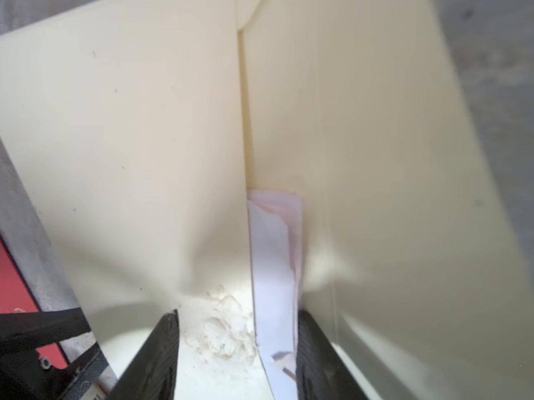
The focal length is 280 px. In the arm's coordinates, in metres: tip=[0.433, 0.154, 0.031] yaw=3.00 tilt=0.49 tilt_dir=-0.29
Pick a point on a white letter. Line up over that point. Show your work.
White letter: pixel (272, 268)
Where the gripper would land: (236, 313)
Error right in the image: about 0.012 m
Error up in the image: about 0.023 m
Image right, in the arm's axes = (cos(yaw), sin(yaw)) = (cos(3.00), sin(3.00)) = (-0.990, 0.141)
Image up, in the arm's axes = (-sin(yaw), cos(yaw)) = (-0.141, -0.990)
Move = error right * image right + error up * image up = 0.012 * (-0.990, 0.141) + 0.023 * (-0.141, -0.990) = (-0.015, -0.021) m
New position = tip + move = (0.433, 0.154) + (-0.015, -0.021) = (0.418, 0.133) m
Length of the move = sqrt((-0.015)^2 + (-0.021)^2) = 0.026 m
Already lined up (within 0.02 m)? 0.026 >= 0.02, so no
